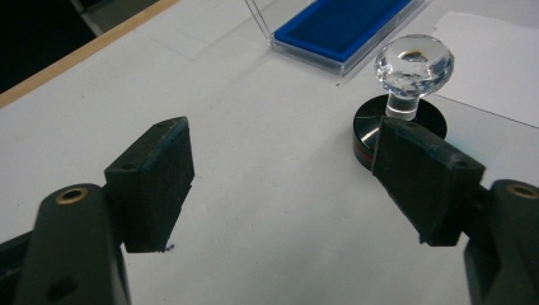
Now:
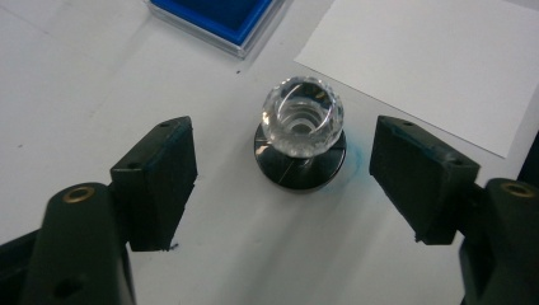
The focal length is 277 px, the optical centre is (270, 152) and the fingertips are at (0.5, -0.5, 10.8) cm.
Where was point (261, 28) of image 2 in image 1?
[363, 53]
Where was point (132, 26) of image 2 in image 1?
[254, 56]
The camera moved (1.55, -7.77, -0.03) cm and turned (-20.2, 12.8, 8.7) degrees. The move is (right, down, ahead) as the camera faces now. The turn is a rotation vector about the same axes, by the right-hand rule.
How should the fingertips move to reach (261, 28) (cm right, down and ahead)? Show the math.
Match in image 1: (363, 53)
Lens distortion: small
Corrected for the turn = (363, 53) rotated by (20.2, -12.8, -8.7) degrees = (284, -82)
Shift in y = -82 - 28 = -110 px
Pixels from centre = -82 - 152 = -234 px
Depth = (focal length * move down - pixels from centre * move ahead) / shift = (277 * (-7.77) - (-234) * (-0.03)) / (-110) = (-2152.29 - 7.02) / (-110) = -2159.31 / (-110) = 19.6 cm
Right of the camera = (x - centre x) * depth / focal length = (261 - 270) * 19.6 / 277 = -0.6 cm
Down from the camera = (y - centre y) * depth / focal length = (28 - 152) * 19.6 / 277 = -8.8 cm
From the fingertips = (right, down, depth) - fingertips = (-0.6, -8.8, 19.6) - (0.5, -0.5, 10.8) = (-1.1, -8.3, 8.8) cm
Between the fingers? no
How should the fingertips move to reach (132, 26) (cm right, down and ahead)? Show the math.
Match in image 1: (254, 56)
Lens distortion: small
Corrected for the turn = (254, 56) rotated by (20.2, -12.8, -8.7) degrees = (151, -74)
Shift in y = -74 - 26 = -100 px
Pixels from centre = -74 - 152 = -226 px
Depth = (focal length * move down - pixels from centre * move ahead) / shift = (277 * (-7.77) - (-226) * (-0.03)) / (-100) = (-2152.29 - 6.78) / (-100) = -2159.07 / (-100) = 21.6 cm
Right of the camera: about -10.8 cm
Down from the camera: about -10.0 cm
From the fingertips = (right, down, depth) - fingertips = (-10.8, -10.0, 21.6) - (0.5, -0.5, 10.8) = (-11.3, -9.5, 10.8) cm
Between the fingers? no
